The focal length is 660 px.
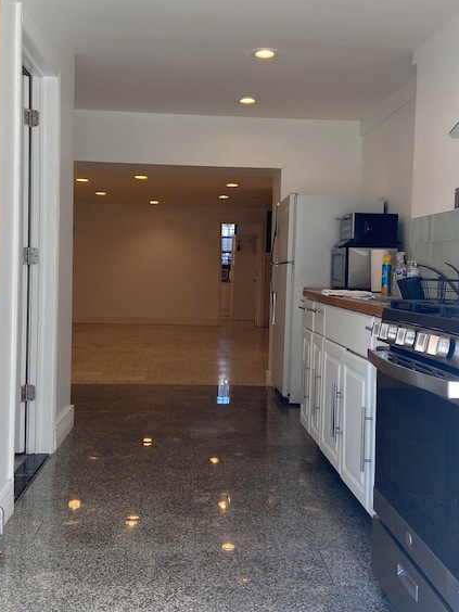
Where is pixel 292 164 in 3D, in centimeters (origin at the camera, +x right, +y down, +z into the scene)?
(56, -127, 589)

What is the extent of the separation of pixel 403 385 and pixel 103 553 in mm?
1219

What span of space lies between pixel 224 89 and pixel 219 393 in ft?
8.04

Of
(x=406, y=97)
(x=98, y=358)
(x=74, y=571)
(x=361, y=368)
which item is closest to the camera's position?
(x=74, y=571)

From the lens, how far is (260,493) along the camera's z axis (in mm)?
3048

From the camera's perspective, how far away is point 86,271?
1266 centimetres

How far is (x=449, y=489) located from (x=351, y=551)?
969mm

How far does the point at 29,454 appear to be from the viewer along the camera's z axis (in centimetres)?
358

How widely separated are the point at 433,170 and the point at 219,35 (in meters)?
1.45

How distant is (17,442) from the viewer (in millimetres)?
3577

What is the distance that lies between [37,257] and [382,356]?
2123mm

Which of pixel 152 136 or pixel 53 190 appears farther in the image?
pixel 152 136

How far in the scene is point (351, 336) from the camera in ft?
9.41

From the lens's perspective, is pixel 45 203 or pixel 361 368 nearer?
pixel 361 368

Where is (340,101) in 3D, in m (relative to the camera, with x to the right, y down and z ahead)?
(0.87, -1.62, 5.18)

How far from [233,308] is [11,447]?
37.5 ft

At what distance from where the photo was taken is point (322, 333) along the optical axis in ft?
11.6

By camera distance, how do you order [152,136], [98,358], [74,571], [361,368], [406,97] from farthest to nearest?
[98,358] > [152,136] > [406,97] > [361,368] > [74,571]

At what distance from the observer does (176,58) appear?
4196mm

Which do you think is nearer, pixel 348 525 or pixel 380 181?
pixel 348 525

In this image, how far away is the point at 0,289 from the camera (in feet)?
8.21

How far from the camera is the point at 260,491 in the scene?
10.1 ft

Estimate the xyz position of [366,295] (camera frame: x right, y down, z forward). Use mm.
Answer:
(719, -56, 3483)
